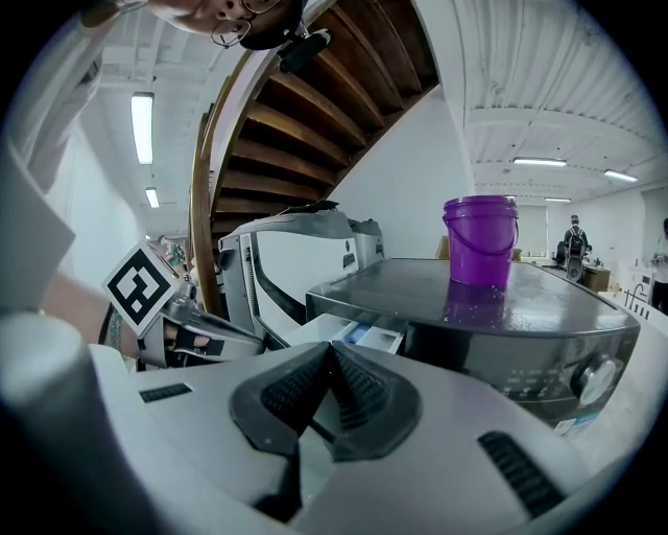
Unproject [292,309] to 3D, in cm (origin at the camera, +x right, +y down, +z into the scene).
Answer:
(-15.5, 16.5, 55.1)

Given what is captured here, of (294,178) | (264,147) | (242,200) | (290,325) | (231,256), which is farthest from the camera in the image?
(294,178)

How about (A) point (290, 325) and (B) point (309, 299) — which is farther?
(A) point (290, 325)

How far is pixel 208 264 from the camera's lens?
116.0 centimetres

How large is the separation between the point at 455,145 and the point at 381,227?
1.111 meters

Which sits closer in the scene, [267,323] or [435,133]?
[267,323]

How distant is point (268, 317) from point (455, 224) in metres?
0.678

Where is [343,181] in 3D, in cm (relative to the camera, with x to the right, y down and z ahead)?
(10.0, -97.1, 170.4)

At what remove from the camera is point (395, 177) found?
1404 millimetres

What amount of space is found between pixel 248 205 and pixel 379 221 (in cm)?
135.2

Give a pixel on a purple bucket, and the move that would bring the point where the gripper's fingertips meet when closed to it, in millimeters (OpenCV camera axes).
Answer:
[479,239], offset (282, -100, 129)

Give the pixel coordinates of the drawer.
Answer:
(359, 335)

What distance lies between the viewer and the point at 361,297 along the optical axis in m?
0.267

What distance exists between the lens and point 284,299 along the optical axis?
0.559m

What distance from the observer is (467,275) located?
0.893 ft

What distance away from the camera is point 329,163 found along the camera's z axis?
1.529 meters

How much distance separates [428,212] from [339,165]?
3.490 ft

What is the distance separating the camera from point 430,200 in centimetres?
130.2

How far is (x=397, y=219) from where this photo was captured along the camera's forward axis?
1.513 metres
